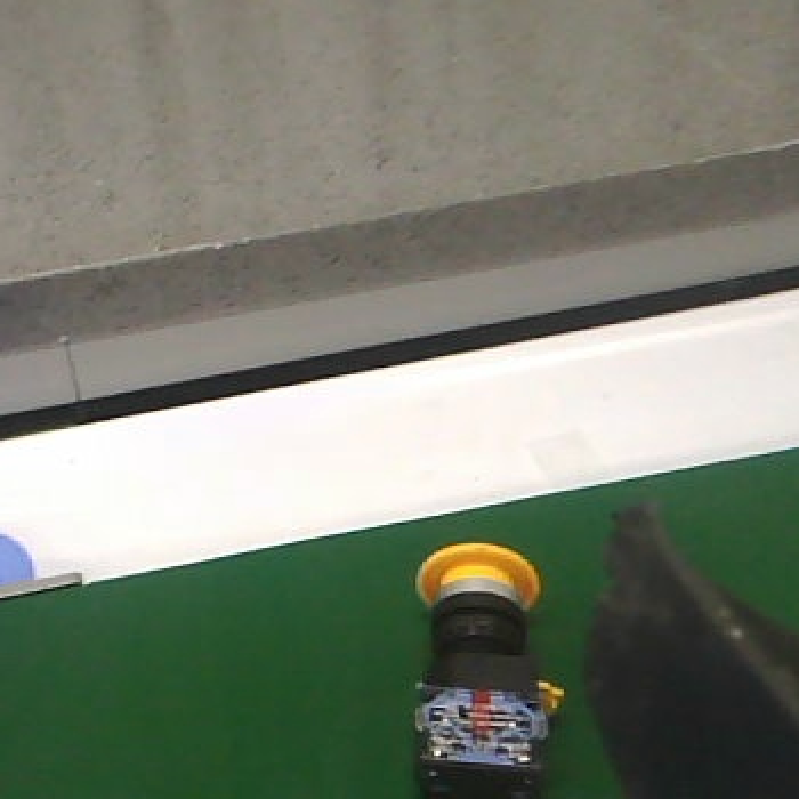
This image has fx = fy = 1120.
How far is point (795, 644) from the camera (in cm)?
9.0
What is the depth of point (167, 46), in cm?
73.9
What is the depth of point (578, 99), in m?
0.626
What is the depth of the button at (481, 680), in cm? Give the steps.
Real size ≈ 3.6 cm
Edges: (424, 680), (549, 682)
Size in pixels = sqrt((549 - 424)^2 + (682 - 680)^2) = 125 px
Distance from the camera = focal length * real size / size in pixels = 1120 * 3.6 / 125 = 32.3 cm
